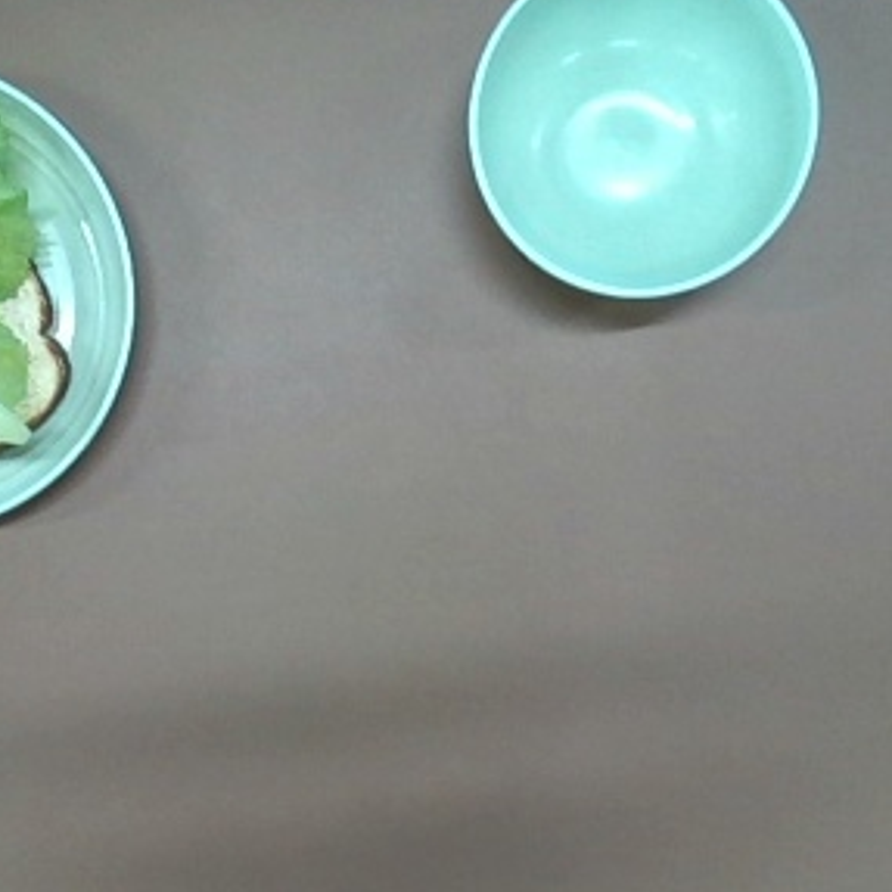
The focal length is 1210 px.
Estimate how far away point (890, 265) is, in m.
0.520
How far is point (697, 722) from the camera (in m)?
0.548
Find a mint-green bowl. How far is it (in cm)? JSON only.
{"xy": [641, 132], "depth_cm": 50.6}
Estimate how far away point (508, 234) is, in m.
0.523
